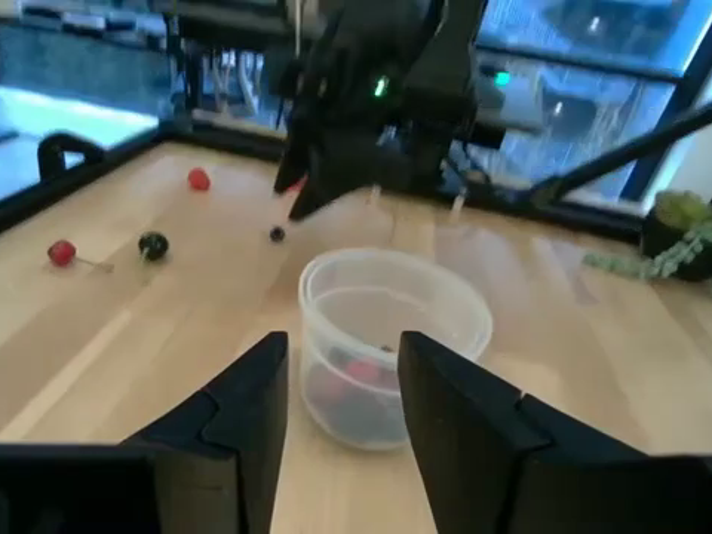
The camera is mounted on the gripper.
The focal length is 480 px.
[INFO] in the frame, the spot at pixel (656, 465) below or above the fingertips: below
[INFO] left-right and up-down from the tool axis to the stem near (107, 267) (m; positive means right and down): -0.168, 0.077
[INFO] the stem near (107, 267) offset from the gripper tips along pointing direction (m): 0.278
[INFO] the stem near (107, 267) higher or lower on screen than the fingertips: higher
